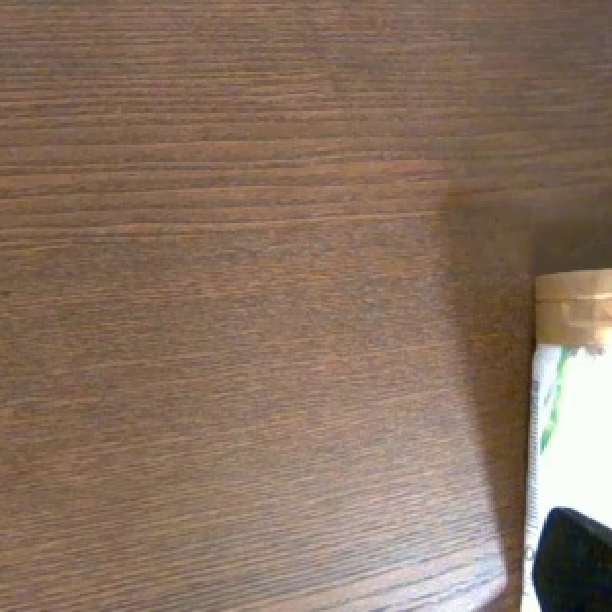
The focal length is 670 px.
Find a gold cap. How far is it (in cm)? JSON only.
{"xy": [604, 306], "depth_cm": 23.7}
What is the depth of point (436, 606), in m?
0.260
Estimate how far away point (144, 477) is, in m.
0.242
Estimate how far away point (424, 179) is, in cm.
27.5
